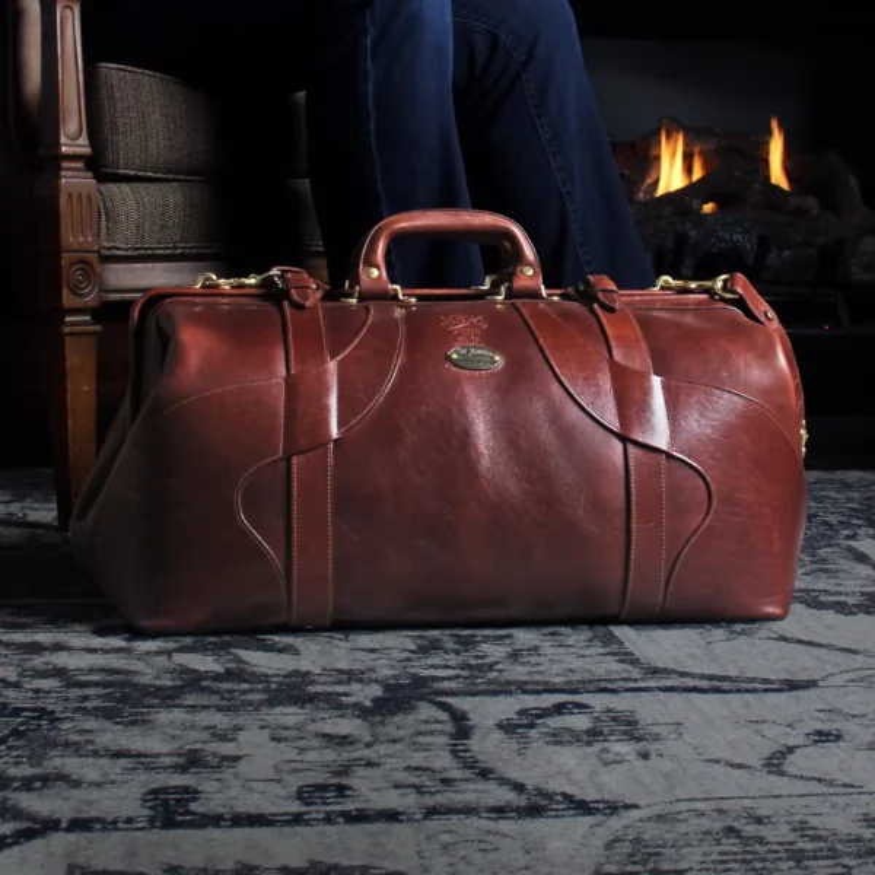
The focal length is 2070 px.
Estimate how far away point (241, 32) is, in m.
1.968
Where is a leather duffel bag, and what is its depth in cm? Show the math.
Location: (451, 449)
Opposite edges: (95, 467), (801, 444)
Apparent span = sqrt((801 - 95)^2 + (467 - 444)^2) = 706 px
Physical span ≈ 53.9 cm
Depth = focal length * physical span / apparent span = 2070 * 53.9 / 706 = 158.0 cm
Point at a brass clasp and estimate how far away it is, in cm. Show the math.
Location: (699, 286)
Opposite edges: (656, 283), (740, 295)
Apparent span = sqrt((740 - 656)^2 + (295 - 283)^2) = 85 px
Physical span ≈ 6.8 cm
Depth = focal length * physical span / apparent span = 2070 * 6.8 / 85 = 165.6 cm
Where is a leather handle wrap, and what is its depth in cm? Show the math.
Location: (448, 231)
Opposite edges: (356, 253), (533, 247)
Apparent span = sqrt((533 - 356)^2 + (253 - 247)^2) = 177 px
Physical span ≈ 14.1 cm
Depth = focal length * physical span / apparent span = 2070 * 14.1 / 177 = 164.9 cm
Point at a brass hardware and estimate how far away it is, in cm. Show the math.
Location: (239, 280)
Opposite edges: (194, 285), (280, 277)
Apparent span = sqrt((280 - 194)^2 + (285 - 277)^2) = 86 px
Physical span ≈ 6.9 cm
Depth = focal length * physical span / apparent span = 2070 * 6.9 / 86 = 166.1 cm
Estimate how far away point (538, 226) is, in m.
1.943
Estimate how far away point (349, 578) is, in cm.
156.8
